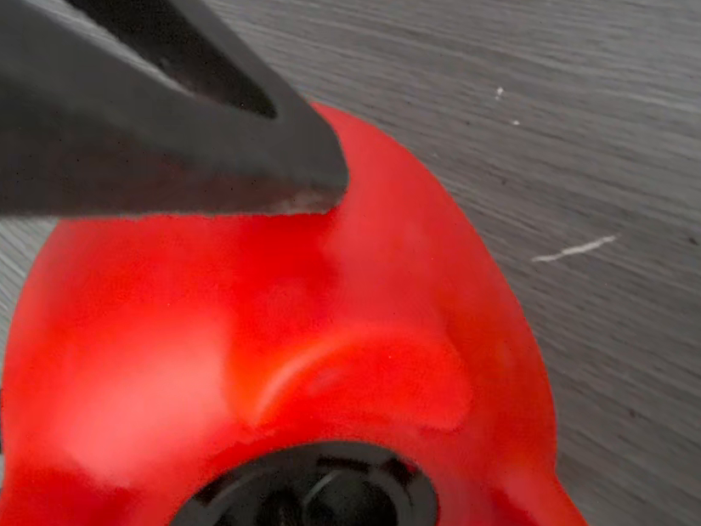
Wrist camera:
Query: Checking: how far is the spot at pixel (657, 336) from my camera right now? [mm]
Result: Roughly 160 mm from the viewpoint.
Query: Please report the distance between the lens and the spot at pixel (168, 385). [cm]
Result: Approximately 7.5 cm.
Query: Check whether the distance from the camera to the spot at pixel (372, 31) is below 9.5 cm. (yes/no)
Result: No
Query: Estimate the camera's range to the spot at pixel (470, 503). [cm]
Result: It's 9.1 cm away.
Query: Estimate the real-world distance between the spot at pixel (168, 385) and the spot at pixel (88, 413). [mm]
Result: ~12 mm
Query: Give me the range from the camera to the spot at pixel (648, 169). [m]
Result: Roughly 0.171 m.
